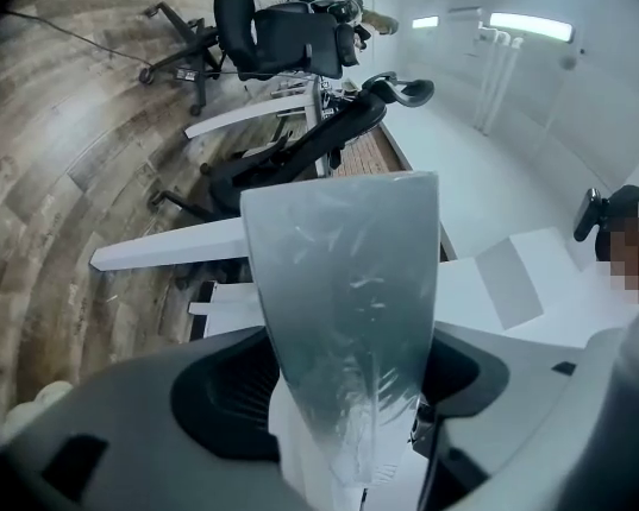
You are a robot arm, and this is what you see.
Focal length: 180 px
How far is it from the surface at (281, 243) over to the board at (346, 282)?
0.031 meters
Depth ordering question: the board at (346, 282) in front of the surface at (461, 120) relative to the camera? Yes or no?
yes
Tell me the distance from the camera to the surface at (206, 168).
0.927 meters
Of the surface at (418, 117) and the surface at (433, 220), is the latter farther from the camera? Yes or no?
no
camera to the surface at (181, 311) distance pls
0.728 meters
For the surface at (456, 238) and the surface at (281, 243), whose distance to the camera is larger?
the surface at (456, 238)
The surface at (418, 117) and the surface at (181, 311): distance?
3.008 meters
